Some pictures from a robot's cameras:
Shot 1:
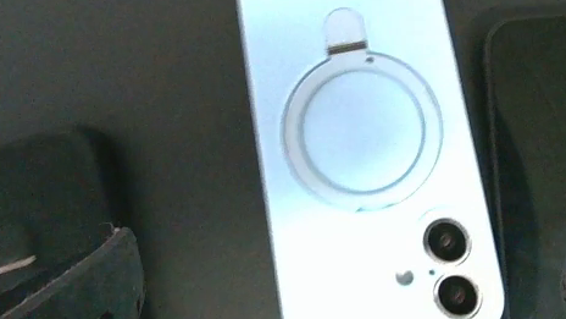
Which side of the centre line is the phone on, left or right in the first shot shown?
Right.
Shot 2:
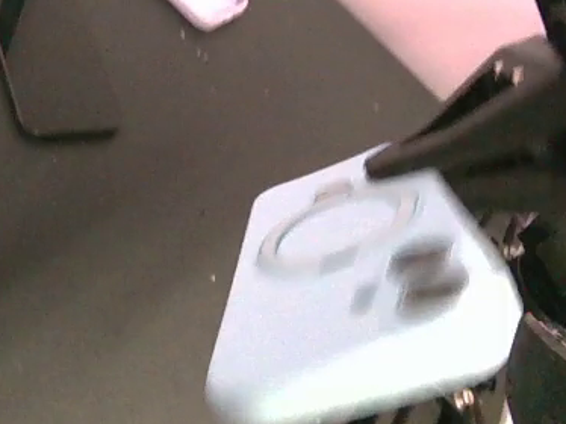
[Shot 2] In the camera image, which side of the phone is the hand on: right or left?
Right.
